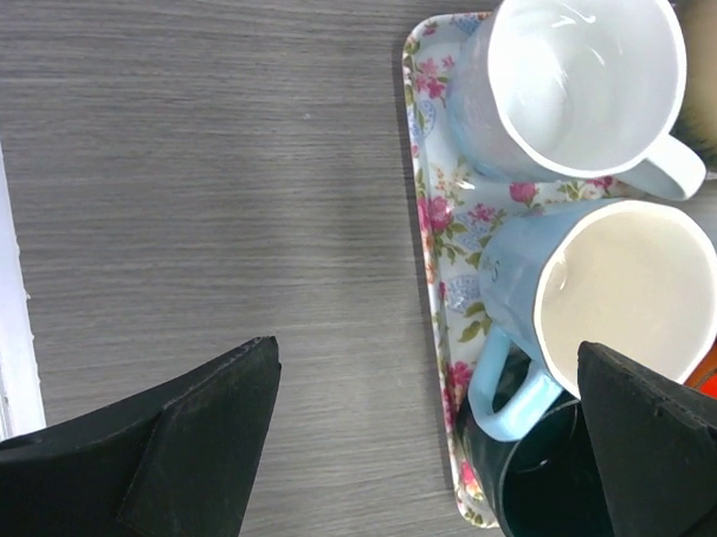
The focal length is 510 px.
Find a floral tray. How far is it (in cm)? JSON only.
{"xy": [467, 204], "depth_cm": 29.5}
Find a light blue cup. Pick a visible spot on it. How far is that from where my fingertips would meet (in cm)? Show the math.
Where the fingertips would meet: pixel (426, 348), depth ≈ 14.9 cm
Light blue cup: pixel (596, 271), depth ≈ 26.1 cm
Ahead = object depth - fingertip depth = 26.1 - 14.9 = 11.2 cm
Right of the fingertips ≈ 8.5 cm
Down from the fingertips ≈ -2.6 cm
Distance = √(ahead² + right² + down²) = √(11.2² + 8.5² + (-2.6)²) = 14.3 cm
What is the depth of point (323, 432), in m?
0.301
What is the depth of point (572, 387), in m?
0.206
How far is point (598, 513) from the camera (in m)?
0.271
